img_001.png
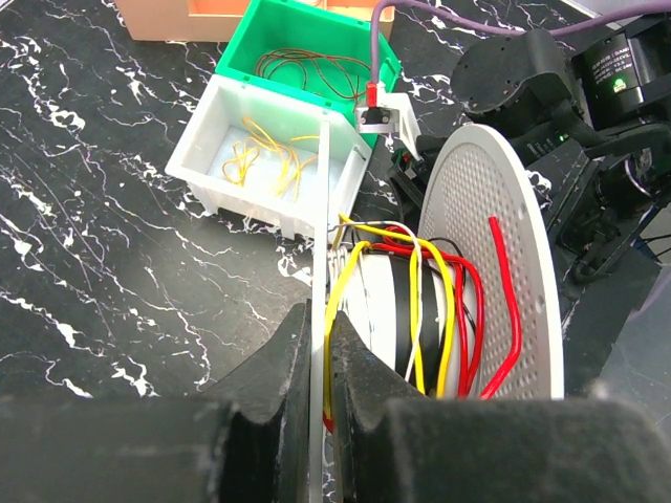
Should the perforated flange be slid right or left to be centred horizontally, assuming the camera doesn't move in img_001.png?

left

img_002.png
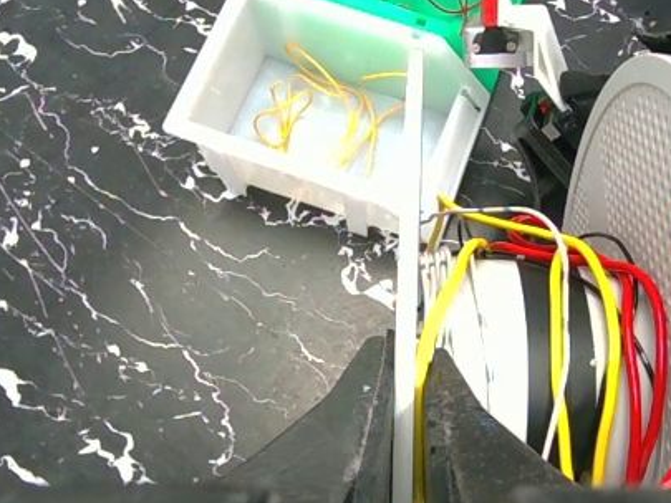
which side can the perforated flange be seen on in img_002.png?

right

